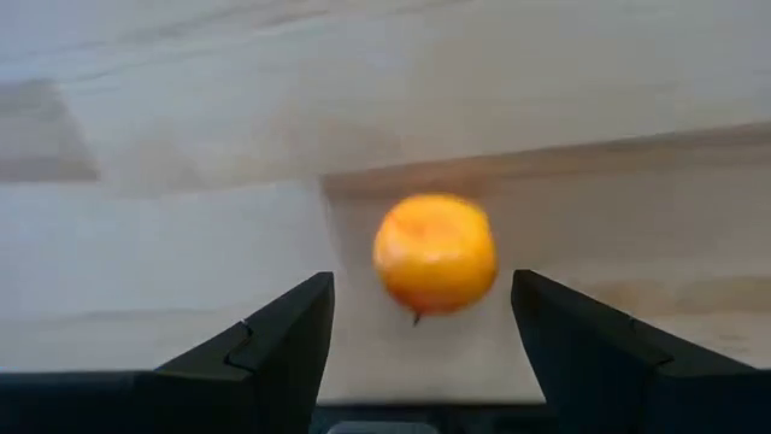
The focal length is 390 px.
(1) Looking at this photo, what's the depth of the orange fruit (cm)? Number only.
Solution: 9.4
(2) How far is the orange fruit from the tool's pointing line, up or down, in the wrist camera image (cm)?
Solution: up 1.6
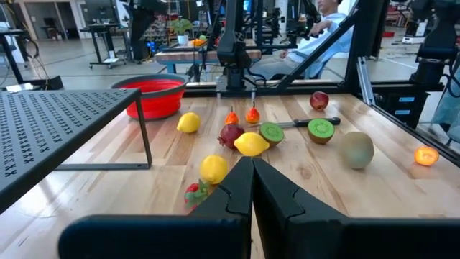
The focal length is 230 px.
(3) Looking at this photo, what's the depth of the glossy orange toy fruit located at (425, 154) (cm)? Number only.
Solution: 37.5
